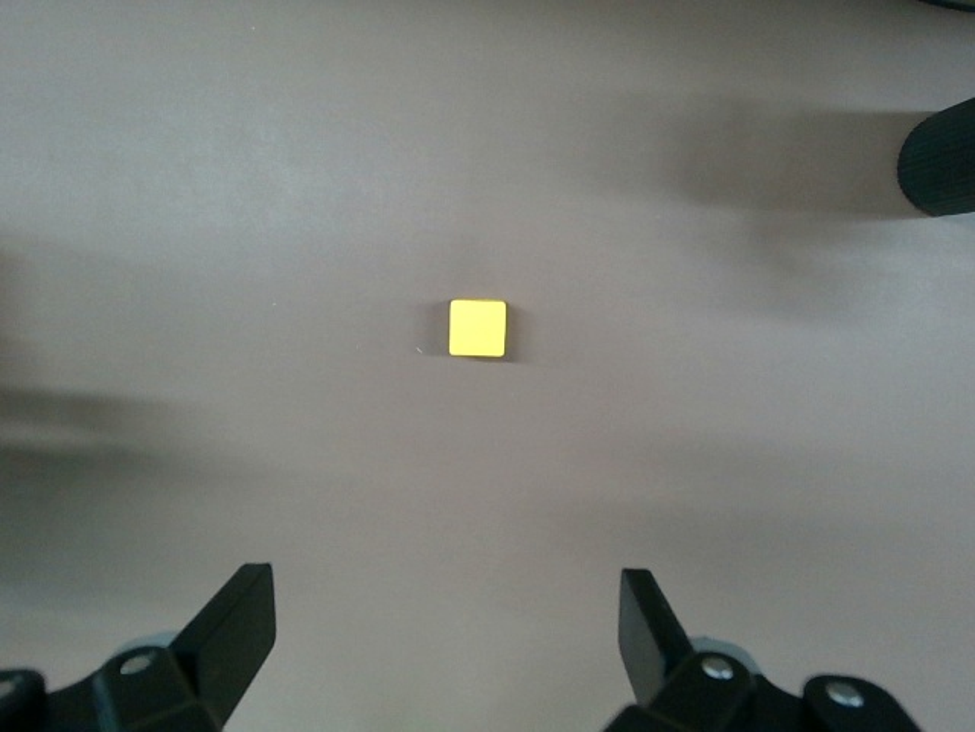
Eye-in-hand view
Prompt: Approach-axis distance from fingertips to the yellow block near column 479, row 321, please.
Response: ~0.374 m.

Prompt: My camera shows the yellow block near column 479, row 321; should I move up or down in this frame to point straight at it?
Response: Up.

